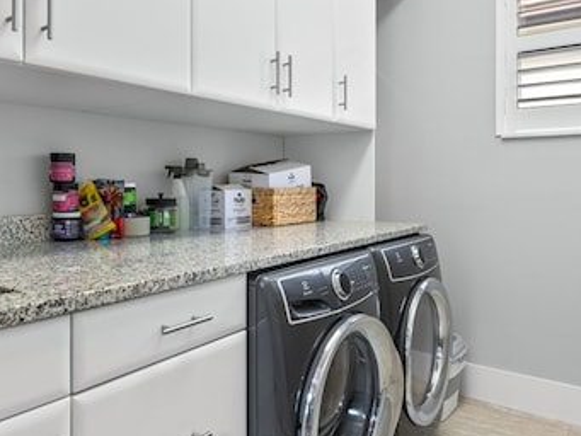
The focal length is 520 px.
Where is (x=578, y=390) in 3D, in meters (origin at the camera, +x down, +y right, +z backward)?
(0.76, 1.25, -2.63)

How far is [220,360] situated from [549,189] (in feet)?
6.74

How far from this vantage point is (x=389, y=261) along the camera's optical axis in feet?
5.92

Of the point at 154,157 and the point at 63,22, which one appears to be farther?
the point at 154,157

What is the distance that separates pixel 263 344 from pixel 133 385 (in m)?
0.37

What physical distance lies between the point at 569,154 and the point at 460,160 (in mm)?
462

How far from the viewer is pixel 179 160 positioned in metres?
2.08

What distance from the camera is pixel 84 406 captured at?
33.2 inches

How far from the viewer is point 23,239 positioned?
147cm

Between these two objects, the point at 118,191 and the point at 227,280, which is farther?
the point at 118,191

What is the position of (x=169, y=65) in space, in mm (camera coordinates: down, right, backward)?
(-421, -336, -1375)

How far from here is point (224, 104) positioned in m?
1.64

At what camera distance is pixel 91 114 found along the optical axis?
5.56 feet

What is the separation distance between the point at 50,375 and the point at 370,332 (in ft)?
3.13

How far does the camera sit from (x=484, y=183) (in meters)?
2.79

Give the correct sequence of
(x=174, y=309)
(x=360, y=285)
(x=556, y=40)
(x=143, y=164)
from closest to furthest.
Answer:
(x=174, y=309) < (x=360, y=285) < (x=143, y=164) < (x=556, y=40)

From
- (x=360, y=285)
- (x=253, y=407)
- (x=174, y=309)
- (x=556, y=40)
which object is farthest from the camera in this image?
(x=556, y=40)

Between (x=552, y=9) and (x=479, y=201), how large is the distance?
0.95 m

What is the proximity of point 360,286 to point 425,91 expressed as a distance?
170 centimetres

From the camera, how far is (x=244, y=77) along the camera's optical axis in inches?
65.5

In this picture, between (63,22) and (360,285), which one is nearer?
(63,22)

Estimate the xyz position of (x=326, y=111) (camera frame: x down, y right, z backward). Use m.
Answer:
(-0.44, 0.13, -2.14)

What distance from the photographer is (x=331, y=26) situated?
7.05 feet
